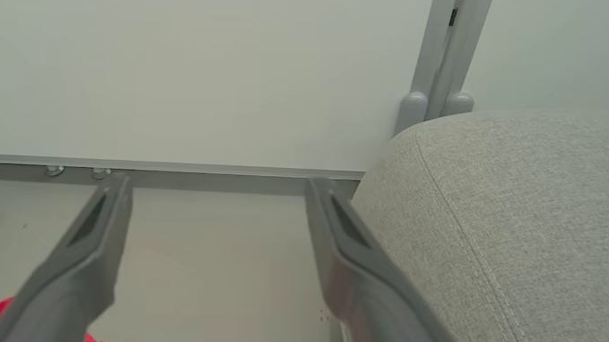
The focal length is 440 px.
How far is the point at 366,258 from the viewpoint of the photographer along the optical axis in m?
0.084

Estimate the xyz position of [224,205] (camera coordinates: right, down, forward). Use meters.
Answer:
(-0.160, 0.069, 0.870)

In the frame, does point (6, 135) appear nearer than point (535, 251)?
No

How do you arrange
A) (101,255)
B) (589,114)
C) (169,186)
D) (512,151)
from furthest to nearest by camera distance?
(169,186) → (589,114) → (512,151) → (101,255)

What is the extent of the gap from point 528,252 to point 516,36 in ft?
1.689

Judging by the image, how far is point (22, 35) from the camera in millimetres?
657

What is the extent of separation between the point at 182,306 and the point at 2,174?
22.75 inches

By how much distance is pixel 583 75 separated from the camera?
0.773 m

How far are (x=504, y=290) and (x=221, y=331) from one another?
444mm

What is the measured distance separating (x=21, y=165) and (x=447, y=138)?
90.5cm

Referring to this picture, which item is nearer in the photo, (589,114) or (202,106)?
(589,114)

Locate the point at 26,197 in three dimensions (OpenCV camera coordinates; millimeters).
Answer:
(-582, 54, 817)

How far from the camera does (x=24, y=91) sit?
28.00 inches

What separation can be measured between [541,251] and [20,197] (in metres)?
0.896

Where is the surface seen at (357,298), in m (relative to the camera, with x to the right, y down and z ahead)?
(0.009, 0.023, 0.080)

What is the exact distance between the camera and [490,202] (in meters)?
0.359

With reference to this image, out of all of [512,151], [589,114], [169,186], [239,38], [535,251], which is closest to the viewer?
[535,251]

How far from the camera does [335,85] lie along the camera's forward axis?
752 millimetres

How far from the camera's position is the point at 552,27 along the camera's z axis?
0.726 metres

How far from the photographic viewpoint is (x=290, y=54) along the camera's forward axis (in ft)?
2.355

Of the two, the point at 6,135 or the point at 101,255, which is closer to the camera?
the point at 101,255

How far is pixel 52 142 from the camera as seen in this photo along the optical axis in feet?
2.542

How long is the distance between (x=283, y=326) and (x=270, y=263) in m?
0.127
